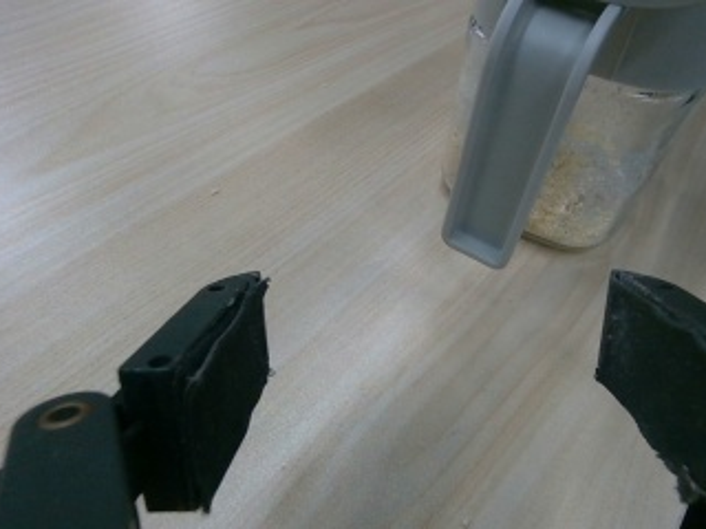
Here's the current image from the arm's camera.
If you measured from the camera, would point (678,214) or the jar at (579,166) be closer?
the jar at (579,166)
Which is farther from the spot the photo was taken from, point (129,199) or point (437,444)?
point (129,199)
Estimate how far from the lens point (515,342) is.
15.0cm
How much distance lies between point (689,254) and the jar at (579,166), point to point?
7.4cm
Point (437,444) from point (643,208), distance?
13.7cm
